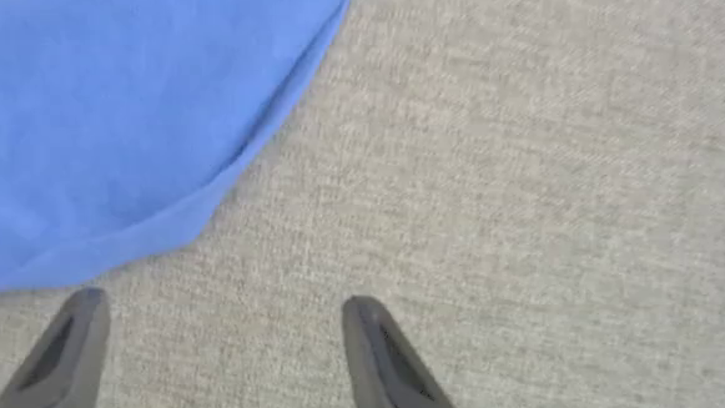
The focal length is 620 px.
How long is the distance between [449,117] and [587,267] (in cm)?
4.3

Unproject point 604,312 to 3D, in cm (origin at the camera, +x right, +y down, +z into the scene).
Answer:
(4.9, 2.3, 14.3)

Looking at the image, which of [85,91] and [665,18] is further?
[665,18]

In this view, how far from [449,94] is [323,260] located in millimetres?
46

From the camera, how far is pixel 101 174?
0.129 m

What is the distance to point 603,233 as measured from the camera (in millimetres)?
147

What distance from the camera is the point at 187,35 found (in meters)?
0.135

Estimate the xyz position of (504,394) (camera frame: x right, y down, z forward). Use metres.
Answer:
(0.029, 0.040, 0.135)

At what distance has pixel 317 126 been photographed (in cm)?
13.9

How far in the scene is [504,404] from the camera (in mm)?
135

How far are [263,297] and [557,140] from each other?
0.073 m

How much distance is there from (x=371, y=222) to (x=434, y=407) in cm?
5.7

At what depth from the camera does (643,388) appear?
14.2 cm

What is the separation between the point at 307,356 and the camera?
129 millimetres

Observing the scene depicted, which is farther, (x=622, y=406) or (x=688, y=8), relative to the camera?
(x=688, y=8)

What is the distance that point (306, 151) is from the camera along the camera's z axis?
0.137 meters

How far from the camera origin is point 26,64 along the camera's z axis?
0.125 m

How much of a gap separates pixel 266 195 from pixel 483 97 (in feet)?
0.171

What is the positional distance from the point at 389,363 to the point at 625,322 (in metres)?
0.071

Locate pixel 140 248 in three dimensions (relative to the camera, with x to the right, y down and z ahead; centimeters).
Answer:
(-4.7, 0.9, 12.6)

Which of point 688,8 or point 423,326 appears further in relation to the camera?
point 688,8
